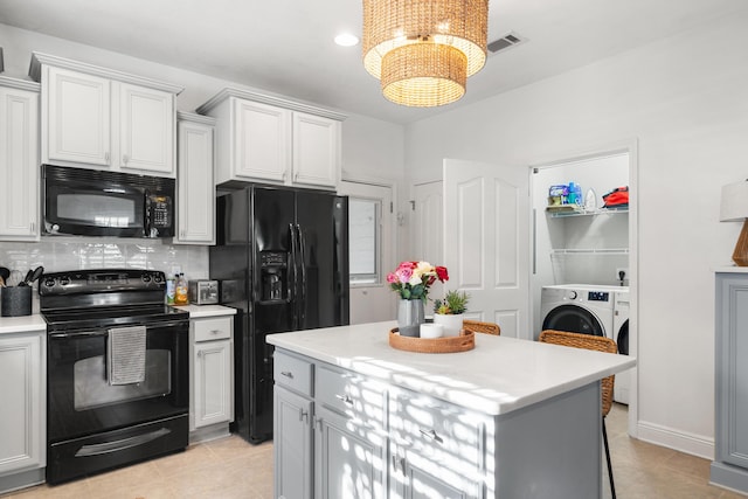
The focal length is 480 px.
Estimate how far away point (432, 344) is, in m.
1.89
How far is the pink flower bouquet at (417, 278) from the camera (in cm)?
199.5
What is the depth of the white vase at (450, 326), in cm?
197.4
